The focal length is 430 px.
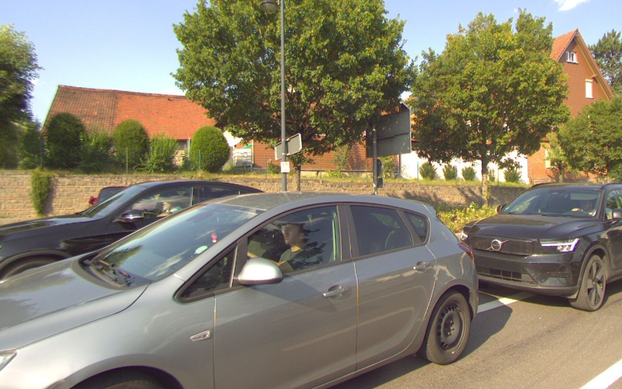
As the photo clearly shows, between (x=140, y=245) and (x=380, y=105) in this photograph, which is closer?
(x=140, y=245)

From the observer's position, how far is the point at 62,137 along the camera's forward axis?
2068 cm

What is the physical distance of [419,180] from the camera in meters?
28.0

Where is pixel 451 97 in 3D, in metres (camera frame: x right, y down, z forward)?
(5.46, -3.61, 16.28)

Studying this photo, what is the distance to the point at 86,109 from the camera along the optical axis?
127 feet

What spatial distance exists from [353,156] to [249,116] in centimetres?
1572

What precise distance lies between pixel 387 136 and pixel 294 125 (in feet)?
11.4

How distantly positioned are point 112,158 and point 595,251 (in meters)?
21.2

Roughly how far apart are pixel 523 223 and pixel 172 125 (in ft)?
123

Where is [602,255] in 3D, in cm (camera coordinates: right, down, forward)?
(389, 78, 548)

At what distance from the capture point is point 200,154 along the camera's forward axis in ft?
74.3

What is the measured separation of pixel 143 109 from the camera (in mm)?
40714

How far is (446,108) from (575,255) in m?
13.2

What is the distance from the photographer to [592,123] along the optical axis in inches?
912

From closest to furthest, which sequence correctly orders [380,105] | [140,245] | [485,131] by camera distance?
[140,245]
[380,105]
[485,131]

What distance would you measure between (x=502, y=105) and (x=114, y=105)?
1347 inches

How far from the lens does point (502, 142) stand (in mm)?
17273

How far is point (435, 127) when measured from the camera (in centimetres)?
1852

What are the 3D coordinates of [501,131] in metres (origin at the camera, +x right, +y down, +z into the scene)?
(8.21, -2.62, 17.88)

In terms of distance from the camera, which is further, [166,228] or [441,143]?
[441,143]

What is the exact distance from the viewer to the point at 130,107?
4054 cm

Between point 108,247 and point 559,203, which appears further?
point 559,203

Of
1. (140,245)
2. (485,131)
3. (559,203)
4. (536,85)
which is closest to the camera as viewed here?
(140,245)
